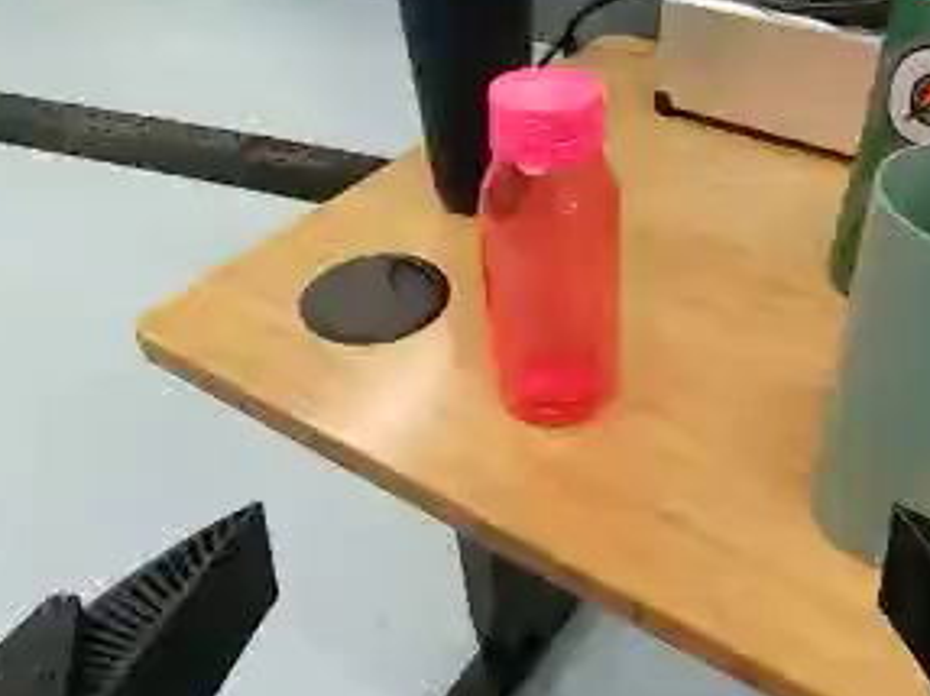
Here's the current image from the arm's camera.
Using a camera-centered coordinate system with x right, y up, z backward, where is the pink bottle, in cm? (-1.4, 6.1, -32.2)
